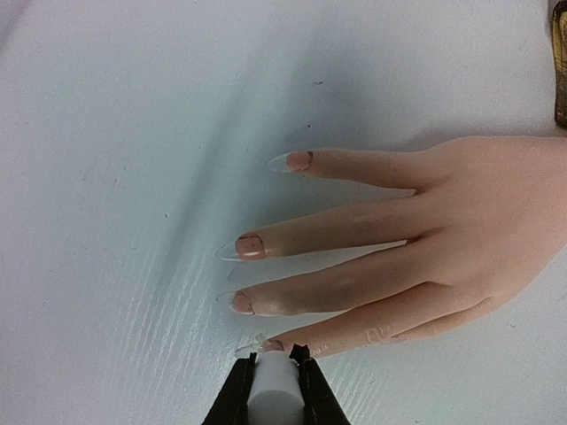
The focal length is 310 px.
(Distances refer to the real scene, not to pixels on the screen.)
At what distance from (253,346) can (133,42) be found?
0.628ft

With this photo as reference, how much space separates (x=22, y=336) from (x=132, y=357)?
4.09 inches

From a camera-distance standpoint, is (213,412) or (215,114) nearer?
(213,412)

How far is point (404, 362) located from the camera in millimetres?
137

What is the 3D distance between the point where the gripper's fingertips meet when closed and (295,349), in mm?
7

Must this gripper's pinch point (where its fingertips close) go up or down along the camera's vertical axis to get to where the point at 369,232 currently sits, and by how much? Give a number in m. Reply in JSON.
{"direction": "up", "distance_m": 0.044}

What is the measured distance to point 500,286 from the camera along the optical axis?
0.10 metres

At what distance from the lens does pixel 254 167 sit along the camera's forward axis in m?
0.15

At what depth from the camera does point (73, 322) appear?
0.15 m

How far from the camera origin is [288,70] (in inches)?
5.80

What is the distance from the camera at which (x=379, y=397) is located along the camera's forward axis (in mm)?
137

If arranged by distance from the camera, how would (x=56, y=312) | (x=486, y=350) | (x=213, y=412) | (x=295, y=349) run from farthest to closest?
(x=56, y=312) → (x=486, y=350) → (x=295, y=349) → (x=213, y=412)

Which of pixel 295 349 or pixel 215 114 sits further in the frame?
pixel 215 114

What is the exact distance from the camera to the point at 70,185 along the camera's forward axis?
0.510 ft

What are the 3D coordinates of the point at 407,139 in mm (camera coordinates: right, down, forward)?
(65, -37, 141)

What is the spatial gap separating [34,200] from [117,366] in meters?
0.12

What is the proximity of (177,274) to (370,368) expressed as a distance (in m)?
0.11

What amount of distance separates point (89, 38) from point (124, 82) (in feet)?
0.19

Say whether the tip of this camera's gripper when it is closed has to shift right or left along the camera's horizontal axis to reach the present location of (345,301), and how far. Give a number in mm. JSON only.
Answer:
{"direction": "right", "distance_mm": 22}

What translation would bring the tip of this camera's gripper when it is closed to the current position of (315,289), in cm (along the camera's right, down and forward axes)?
(1.2, -2.4, 1.4)

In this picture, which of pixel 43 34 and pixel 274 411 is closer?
pixel 274 411

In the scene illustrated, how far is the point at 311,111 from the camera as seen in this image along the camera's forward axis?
0.477 feet

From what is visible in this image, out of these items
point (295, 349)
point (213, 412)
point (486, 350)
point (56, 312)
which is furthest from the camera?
point (56, 312)

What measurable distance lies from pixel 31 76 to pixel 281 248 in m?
0.23

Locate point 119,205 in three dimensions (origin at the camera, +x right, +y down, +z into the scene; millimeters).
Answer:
(-86, -4, 152)

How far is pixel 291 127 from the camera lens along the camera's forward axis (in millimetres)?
146

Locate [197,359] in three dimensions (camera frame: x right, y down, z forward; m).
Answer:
(-0.042, 0.077, 0.145)
